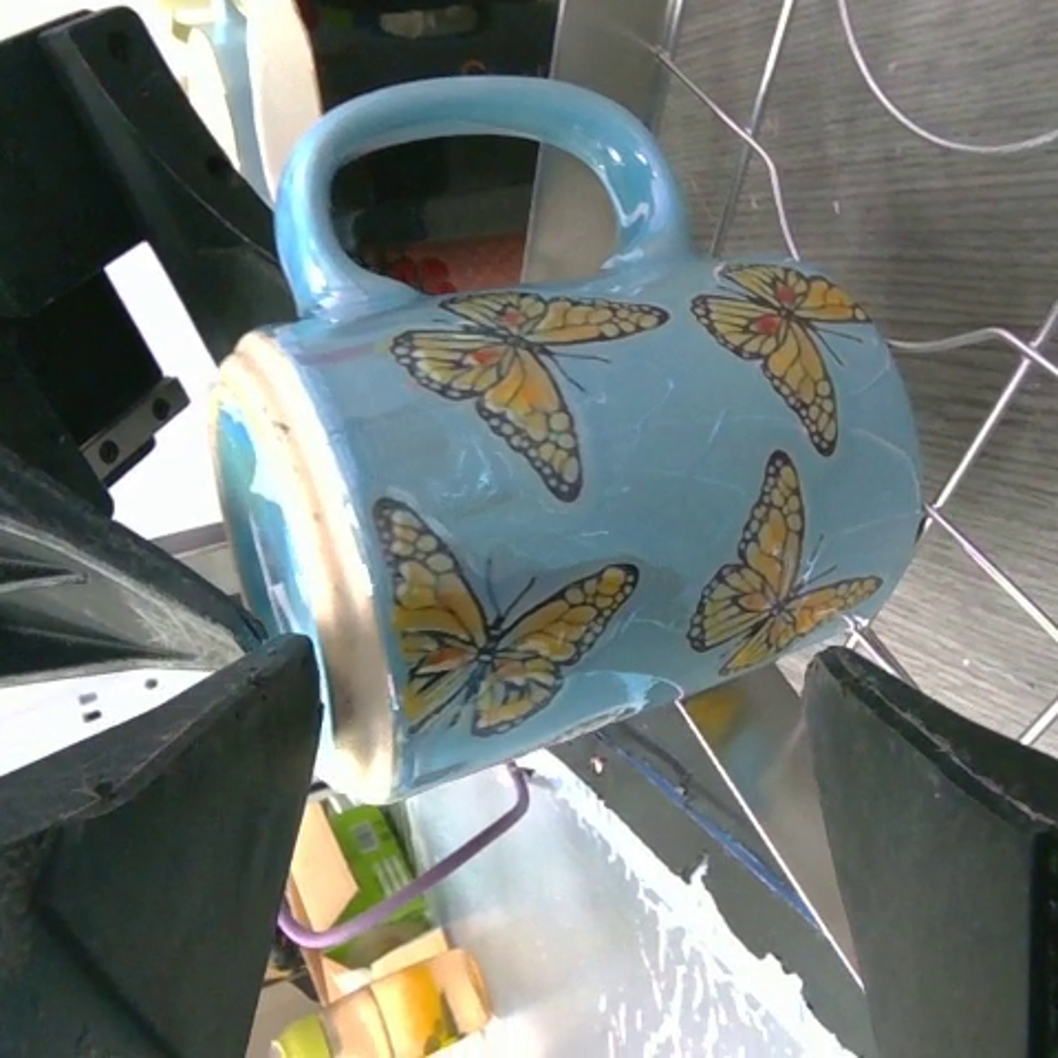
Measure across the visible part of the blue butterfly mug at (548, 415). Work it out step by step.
Actual size: about 12.5 cm
Edge pixels: (431, 79), (650, 705)
Size in the image = sqrt((650 - 431)^2 + (705 - 79)^2) = 663 px
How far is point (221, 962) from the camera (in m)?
0.108
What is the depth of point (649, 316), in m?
0.164
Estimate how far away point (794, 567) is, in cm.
16.6
